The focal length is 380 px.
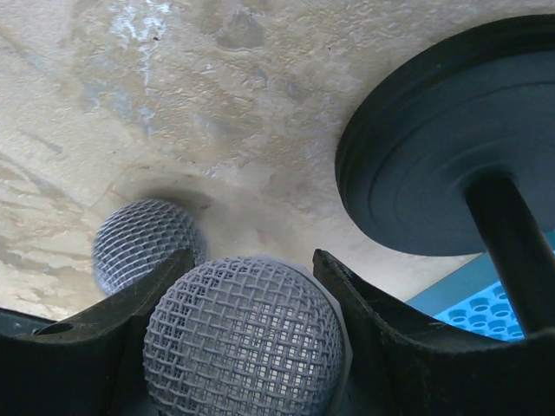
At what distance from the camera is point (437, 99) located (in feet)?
0.401

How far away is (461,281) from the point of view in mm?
222

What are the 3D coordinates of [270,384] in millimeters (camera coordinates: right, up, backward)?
(-1, -37, -78)

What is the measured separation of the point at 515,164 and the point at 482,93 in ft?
0.115

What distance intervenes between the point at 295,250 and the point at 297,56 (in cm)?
11.3

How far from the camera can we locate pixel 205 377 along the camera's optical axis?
4.5 centimetres

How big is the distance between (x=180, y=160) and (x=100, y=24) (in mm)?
60

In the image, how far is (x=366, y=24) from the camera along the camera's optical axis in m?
0.118

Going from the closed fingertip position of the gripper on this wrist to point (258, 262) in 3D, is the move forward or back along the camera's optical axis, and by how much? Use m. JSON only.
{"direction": "back", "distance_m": 0.056}

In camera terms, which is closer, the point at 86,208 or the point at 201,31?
the point at 201,31

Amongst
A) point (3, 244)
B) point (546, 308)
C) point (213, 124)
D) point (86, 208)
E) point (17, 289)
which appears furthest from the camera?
point (17, 289)

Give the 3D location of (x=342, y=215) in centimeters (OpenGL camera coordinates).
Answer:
(3.2, -0.4, -18.8)

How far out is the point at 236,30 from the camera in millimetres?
119

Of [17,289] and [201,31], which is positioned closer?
[201,31]

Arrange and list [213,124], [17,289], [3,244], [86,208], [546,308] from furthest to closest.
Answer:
[17,289], [3,244], [86,208], [213,124], [546,308]

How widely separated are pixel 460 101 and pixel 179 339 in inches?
4.30

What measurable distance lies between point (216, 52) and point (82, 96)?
5.4 centimetres

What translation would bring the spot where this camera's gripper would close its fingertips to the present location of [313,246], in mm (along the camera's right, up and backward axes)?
(29, 7, -61)

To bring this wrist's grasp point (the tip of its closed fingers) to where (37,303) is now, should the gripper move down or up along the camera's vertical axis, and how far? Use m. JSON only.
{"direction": "down", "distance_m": 0.042}

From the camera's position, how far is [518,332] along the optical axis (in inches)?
9.50

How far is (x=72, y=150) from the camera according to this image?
15.5cm

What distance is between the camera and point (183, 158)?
0.159 m

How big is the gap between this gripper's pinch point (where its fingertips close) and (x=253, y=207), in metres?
0.046

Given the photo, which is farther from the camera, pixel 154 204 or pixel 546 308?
pixel 154 204

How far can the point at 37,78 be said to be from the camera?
130 mm

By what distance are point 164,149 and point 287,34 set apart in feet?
0.225

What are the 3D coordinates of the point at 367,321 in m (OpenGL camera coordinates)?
(0.019, -0.024, -0.080)
